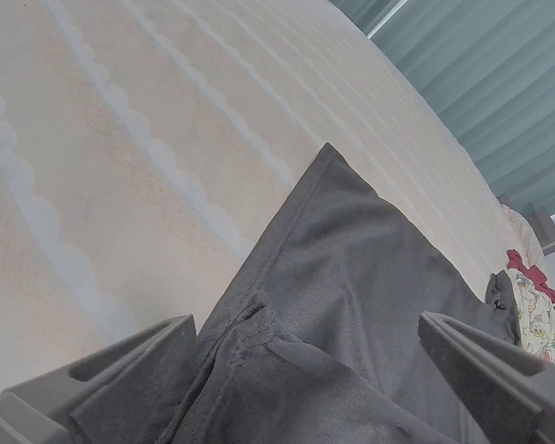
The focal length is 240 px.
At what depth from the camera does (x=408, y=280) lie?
21.9cm

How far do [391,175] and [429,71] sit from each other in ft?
4.377

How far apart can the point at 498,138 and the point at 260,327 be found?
1.769 m

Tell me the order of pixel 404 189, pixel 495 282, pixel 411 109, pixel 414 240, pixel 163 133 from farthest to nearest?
pixel 411 109, pixel 495 282, pixel 404 189, pixel 414 240, pixel 163 133

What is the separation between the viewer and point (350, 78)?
43.1 cm

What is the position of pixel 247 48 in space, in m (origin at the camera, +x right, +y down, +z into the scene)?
(-0.043, -0.216, 0.263)

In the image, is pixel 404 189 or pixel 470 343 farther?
pixel 404 189

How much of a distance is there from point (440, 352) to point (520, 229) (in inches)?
60.52

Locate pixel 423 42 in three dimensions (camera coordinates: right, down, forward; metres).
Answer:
(0.812, -1.020, 1.016)

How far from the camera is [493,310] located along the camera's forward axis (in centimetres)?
32.1

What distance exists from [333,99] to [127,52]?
27.3 centimetres

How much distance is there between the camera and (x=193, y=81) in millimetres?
188

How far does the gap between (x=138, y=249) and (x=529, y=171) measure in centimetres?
200.2

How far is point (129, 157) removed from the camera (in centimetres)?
13.2

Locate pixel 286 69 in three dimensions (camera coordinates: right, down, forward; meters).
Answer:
(0.008, -0.203, 0.290)

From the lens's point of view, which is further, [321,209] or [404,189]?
[404,189]

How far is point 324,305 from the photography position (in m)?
0.158

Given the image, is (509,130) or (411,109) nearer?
(411,109)

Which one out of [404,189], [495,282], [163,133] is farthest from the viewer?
[495,282]

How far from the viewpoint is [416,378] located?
17.1cm

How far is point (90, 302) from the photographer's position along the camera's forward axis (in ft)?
0.312

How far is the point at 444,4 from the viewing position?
0.825 metres

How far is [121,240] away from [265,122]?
0.520 feet
